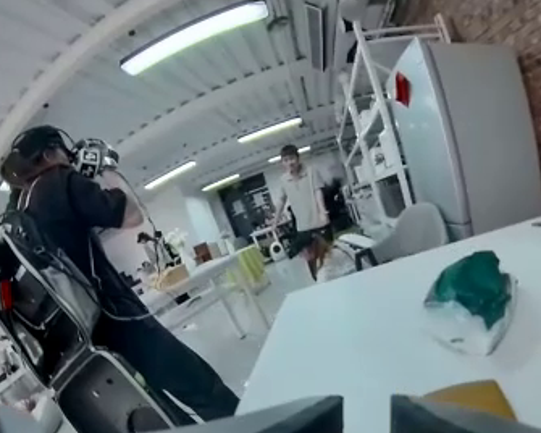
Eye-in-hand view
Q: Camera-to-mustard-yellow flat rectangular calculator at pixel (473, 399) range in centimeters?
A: 10.9 cm
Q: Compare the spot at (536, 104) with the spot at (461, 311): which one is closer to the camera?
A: the spot at (461, 311)
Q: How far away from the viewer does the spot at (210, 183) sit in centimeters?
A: 574.3 cm
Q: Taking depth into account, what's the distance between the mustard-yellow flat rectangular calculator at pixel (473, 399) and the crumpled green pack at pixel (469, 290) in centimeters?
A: 12.8 cm
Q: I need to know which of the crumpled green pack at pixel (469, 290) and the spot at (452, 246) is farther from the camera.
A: the spot at (452, 246)
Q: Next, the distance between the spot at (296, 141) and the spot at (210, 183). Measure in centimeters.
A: 205.0 cm
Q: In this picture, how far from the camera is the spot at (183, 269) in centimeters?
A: 175.3 cm
